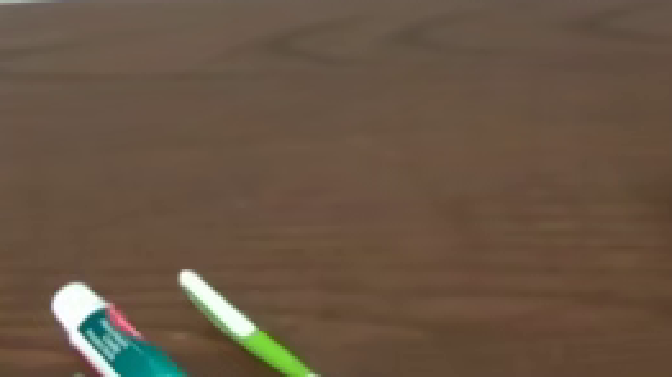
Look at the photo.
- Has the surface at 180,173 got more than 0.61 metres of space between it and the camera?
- no
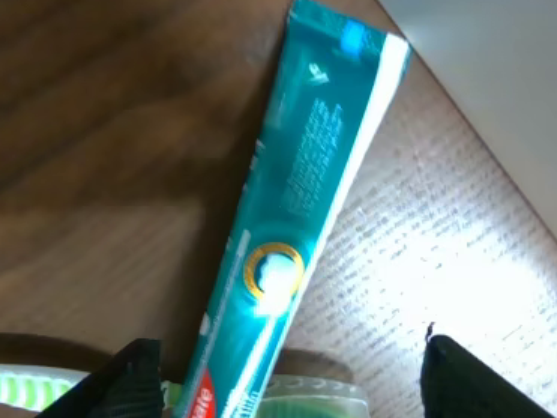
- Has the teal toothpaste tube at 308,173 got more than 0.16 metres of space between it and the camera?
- no
